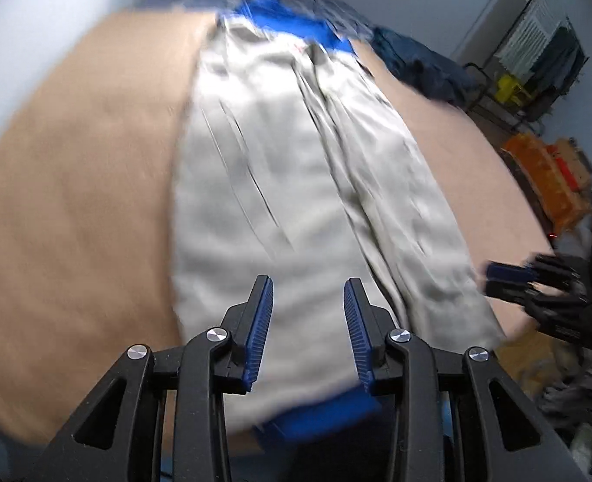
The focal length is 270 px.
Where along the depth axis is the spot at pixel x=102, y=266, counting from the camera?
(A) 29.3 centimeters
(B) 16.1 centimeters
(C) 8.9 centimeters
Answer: B
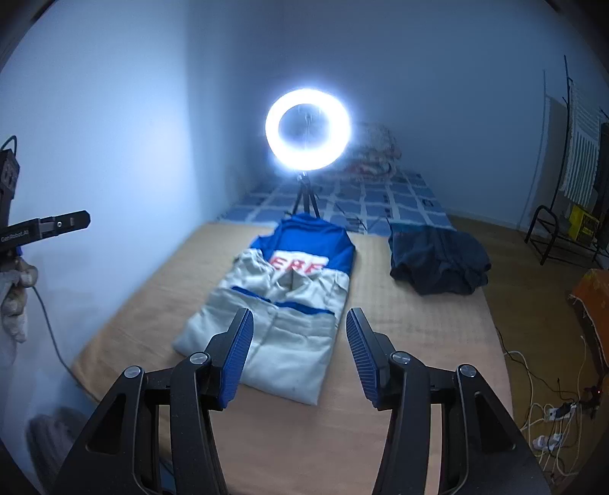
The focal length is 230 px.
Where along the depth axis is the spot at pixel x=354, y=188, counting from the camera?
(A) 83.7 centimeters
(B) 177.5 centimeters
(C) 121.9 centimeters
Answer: C
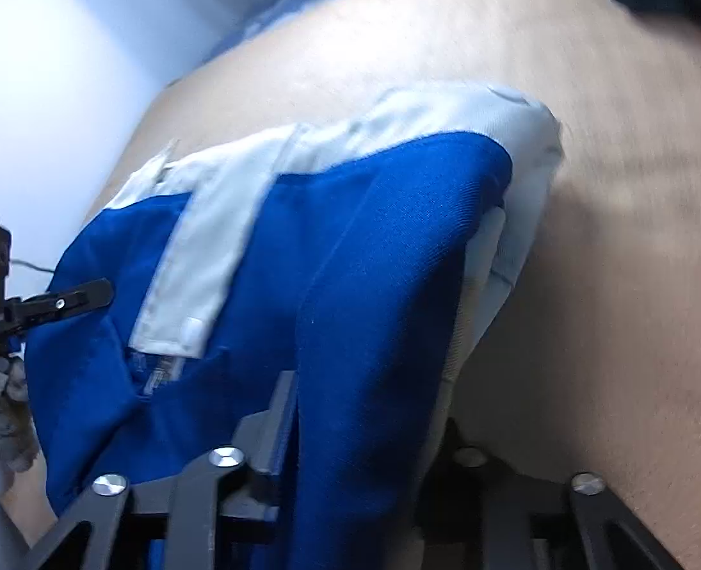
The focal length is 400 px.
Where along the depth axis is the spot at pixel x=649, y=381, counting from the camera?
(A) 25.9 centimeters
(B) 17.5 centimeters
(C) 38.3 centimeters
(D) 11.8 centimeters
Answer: D
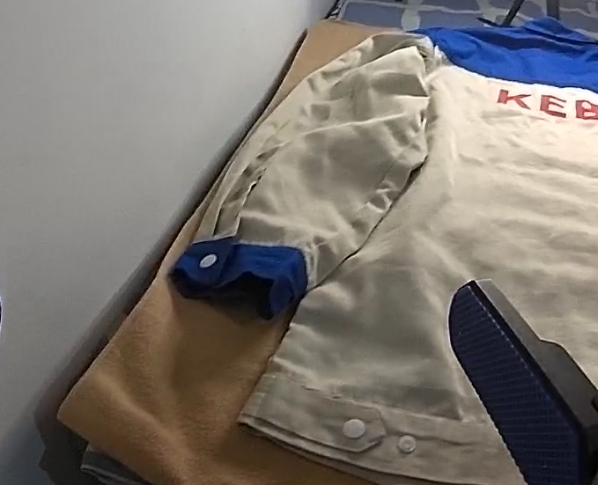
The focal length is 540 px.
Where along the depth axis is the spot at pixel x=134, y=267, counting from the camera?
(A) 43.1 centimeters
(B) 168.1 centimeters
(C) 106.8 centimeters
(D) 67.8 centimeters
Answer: A
